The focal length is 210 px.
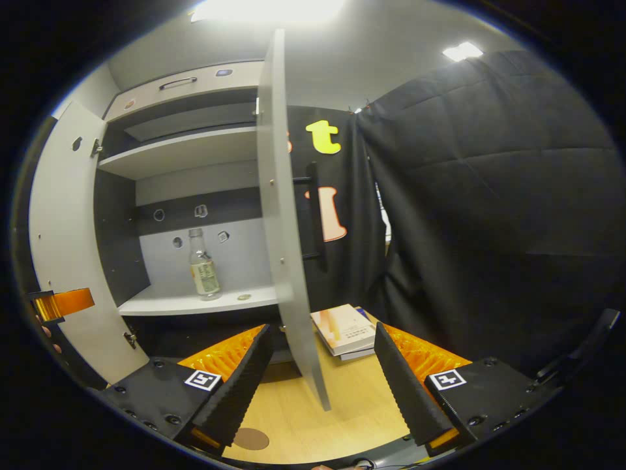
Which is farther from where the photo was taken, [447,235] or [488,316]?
[447,235]

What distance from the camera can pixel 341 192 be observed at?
3.619 feet

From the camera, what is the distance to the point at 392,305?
104.4 cm

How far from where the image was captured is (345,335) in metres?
0.599

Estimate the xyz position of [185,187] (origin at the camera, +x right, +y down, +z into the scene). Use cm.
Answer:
(-45.9, -19.4, 62.8)

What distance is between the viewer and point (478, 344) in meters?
0.508

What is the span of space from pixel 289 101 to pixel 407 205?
1137 mm

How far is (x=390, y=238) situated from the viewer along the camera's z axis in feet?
3.630

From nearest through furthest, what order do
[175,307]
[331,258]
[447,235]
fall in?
[175,307], [447,235], [331,258]

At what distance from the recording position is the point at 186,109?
1.387ft

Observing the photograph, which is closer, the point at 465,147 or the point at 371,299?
the point at 465,147

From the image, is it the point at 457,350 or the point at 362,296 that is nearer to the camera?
the point at 457,350

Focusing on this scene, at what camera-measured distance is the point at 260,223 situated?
71.6cm

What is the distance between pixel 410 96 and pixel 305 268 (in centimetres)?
110.4

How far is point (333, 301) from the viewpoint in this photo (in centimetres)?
104.1

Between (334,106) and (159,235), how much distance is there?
1460 millimetres

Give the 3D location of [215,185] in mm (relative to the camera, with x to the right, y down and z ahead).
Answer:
(-345, -200, 657)

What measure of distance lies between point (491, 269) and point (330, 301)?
2.582ft

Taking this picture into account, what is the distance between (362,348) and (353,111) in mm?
1633

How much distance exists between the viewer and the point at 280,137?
185mm

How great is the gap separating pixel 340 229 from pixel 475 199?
68.3cm

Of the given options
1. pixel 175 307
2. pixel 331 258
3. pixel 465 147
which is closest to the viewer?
pixel 175 307

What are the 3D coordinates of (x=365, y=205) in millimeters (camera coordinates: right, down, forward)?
(289, -183, 1111)
